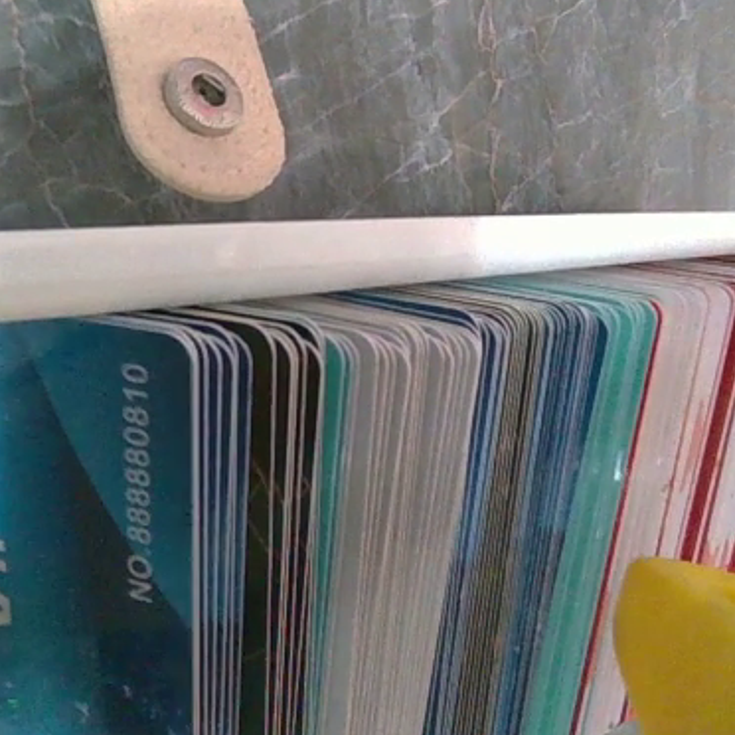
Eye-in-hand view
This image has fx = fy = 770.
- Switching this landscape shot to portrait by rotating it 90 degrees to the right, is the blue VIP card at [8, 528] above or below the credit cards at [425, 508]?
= above
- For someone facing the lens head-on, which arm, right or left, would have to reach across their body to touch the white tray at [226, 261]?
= left
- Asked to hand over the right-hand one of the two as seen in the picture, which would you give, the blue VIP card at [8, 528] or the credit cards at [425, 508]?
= the credit cards
